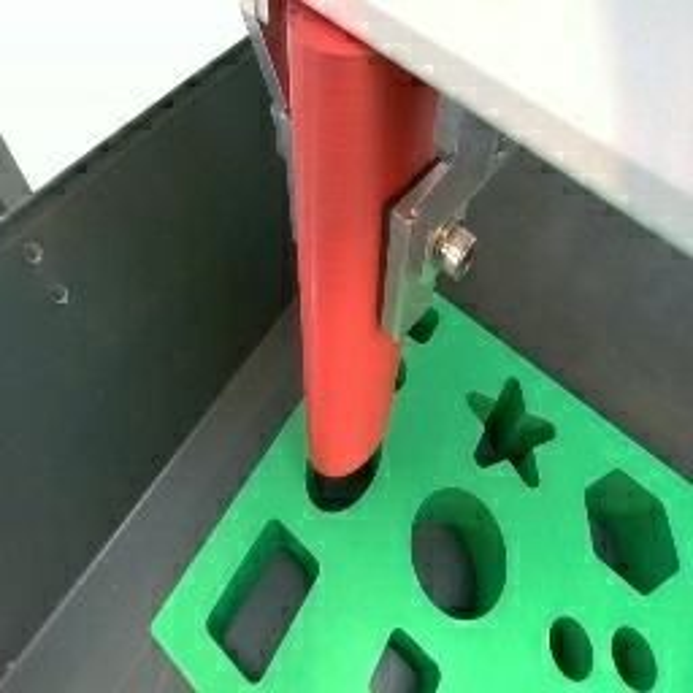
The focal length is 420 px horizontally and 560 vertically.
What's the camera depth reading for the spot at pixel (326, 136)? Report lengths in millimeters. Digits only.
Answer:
102
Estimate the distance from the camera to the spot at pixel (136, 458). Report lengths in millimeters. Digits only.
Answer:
269
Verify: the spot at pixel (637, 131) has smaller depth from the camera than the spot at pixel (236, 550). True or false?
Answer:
True
